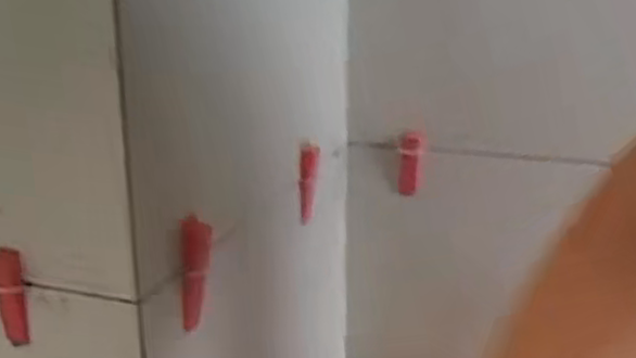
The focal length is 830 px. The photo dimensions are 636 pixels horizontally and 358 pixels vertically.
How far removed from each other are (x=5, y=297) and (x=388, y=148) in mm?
488

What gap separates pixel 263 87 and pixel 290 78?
0.041 meters

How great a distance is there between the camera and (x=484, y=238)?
0.957 metres

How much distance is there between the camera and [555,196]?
2.987ft

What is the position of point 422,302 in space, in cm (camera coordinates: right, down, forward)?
(12.4, 14.6, 99.5)

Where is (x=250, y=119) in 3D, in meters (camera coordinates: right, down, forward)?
(-0.062, -0.054, 0.758)

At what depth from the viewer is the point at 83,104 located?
0.630 meters

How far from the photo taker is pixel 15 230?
0.662 m

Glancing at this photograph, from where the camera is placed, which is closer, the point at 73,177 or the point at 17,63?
the point at 17,63

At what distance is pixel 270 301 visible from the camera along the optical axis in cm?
91.9

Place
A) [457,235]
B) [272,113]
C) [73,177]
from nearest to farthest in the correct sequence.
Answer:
[73,177] < [272,113] < [457,235]

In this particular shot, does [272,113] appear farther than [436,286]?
No

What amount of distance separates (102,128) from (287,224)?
0.276 meters

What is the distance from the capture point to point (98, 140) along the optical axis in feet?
2.124

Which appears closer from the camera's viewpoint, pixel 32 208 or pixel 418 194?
pixel 32 208

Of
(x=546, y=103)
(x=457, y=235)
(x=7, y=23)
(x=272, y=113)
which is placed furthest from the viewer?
(x=457, y=235)

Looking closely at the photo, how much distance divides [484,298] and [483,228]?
98 millimetres

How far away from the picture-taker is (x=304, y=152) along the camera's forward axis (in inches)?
31.87

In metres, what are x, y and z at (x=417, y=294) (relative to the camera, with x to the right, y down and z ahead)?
(0.117, 0.137, 0.990)

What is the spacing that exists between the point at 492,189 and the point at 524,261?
4.16 inches

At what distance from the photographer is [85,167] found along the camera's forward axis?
25.72 inches

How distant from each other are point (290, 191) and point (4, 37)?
0.345 metres

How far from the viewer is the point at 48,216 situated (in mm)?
661
